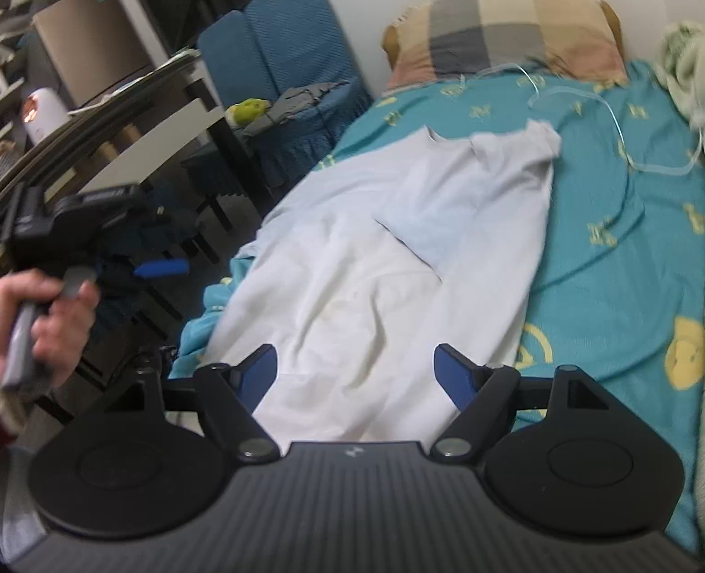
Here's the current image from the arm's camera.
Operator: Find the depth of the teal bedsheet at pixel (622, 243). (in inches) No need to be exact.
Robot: 11
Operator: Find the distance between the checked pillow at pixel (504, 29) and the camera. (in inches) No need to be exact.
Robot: 26
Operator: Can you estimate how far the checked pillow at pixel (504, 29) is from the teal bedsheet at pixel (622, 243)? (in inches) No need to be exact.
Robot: 31
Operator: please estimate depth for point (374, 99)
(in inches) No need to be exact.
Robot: 51
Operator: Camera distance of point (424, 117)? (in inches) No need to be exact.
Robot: 25
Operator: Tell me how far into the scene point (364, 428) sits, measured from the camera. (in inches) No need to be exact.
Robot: 9
